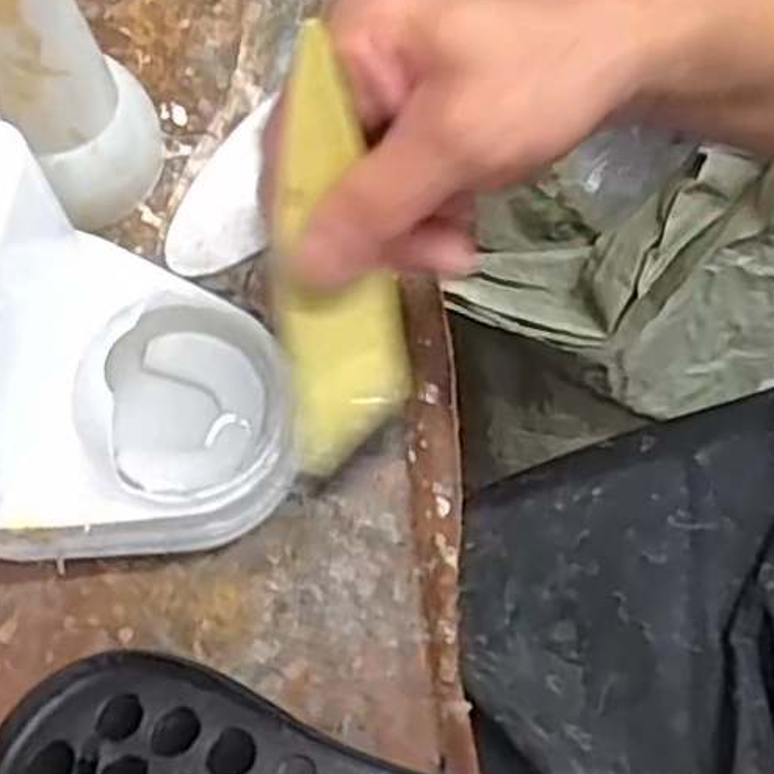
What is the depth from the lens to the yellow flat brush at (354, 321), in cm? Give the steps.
Edges: (300, 28), (360, 450)
Physical size across the view ≈ 12.2 cm
Size in the image = √((360 - 300)² + (450 - 28)²) = 426 px
Focal length ≈ 1050 px
Distance from the camera = focal length × physical size / size in the image = 1050 × 12.2 / 426 = 30.1 cm
